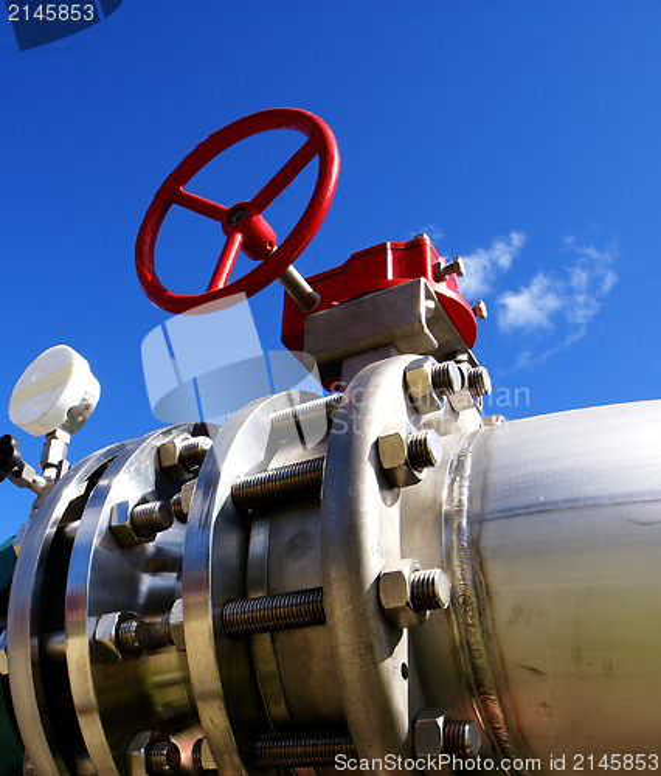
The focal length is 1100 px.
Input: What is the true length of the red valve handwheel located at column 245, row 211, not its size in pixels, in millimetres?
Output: I make the red valve handwheel located at column 245, row 211 about 176 millimetres.
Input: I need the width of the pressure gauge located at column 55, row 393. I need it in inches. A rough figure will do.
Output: Something like 3 inches.
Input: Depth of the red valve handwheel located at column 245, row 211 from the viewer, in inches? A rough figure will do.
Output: Estimated at 31 inches.
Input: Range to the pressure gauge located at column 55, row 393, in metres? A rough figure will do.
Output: The pressure gauge located at column 55, row 393 sits about 0.77 metres away.
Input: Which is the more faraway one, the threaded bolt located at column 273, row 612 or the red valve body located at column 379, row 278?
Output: I'd go with the red valve body.
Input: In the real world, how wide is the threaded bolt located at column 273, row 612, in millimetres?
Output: The threaded bolt located at column 273, row 612: about 16 millimetres.
